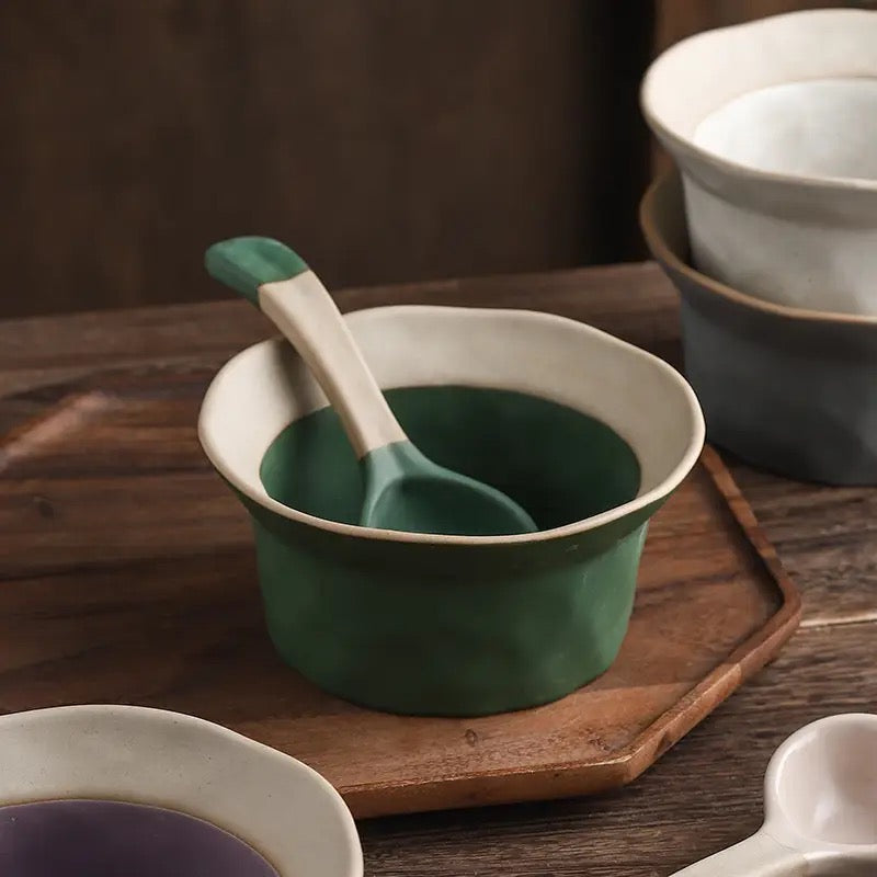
- range offset the spot at pixel (728, 68) behind the spot at pixel (118, 727): 22 cm
- the spot at pixel (831, 49) observed depth: 67 cm
- depth of the ceramic spoon @ (362, 401): 56 cm
- range to the spot at pixel (462, 383): 58 cm
